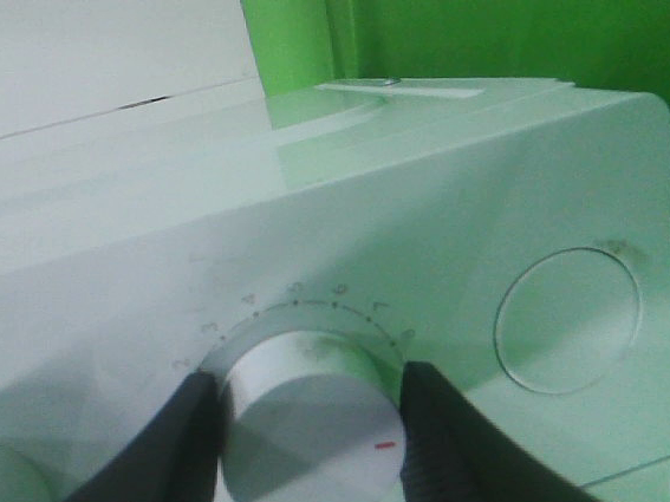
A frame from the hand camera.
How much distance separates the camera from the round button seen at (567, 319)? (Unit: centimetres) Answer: 13.0cm.
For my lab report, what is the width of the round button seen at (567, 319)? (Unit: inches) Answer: 1.4in.
